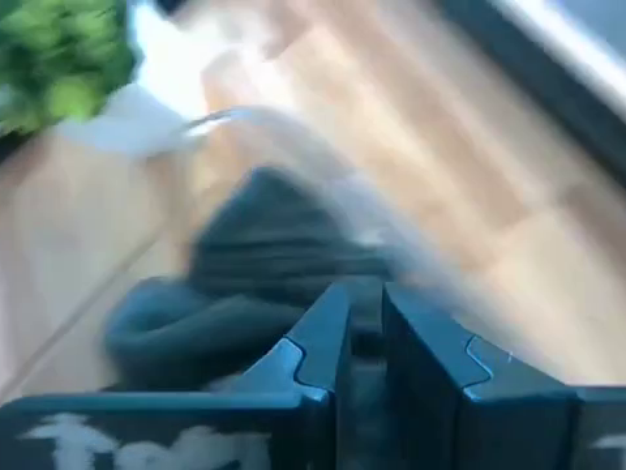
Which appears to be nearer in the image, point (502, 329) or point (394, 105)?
point (502, 329)

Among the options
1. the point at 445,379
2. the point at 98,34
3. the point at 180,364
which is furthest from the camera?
the point at 98,34

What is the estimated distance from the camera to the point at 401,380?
90mm

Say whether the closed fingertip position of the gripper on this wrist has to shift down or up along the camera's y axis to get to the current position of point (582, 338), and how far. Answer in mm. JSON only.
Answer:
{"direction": "down", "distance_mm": 25}

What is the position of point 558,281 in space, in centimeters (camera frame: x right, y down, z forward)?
(10.7, 2.0, 18.0)

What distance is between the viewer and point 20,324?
12.21 inches

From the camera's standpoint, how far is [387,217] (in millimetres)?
216

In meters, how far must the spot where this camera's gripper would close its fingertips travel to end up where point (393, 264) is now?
0.081

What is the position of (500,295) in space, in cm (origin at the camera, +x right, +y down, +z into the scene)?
(8.5, 2.7, 18.8)

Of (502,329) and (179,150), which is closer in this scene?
(502,329)

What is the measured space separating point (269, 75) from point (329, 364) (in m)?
0.247

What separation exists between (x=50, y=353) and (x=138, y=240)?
0.097m

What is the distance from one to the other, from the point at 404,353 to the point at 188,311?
0.120 meters

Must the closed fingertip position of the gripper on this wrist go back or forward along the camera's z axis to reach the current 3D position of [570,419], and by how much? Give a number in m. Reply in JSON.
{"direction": "back", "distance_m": 0.071}

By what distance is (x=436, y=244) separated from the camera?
205 millimetres

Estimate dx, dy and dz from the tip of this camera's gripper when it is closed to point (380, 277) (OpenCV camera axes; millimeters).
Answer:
(12, -1, 68)

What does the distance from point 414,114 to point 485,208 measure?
66 millimetres

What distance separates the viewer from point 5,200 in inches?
14.01

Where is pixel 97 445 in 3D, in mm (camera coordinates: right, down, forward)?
(-18, 18, 36)

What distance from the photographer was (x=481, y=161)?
20.6 cm

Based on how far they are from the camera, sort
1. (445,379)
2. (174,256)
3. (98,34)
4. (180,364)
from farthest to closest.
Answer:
(174,256), (98,34), (180,364), (445,379)

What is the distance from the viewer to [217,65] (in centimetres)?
29.6

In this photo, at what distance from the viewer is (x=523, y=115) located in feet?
0.667

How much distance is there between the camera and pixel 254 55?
0.285 m

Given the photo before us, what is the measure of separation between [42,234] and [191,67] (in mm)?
167

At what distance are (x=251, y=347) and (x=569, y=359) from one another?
13.1 cm
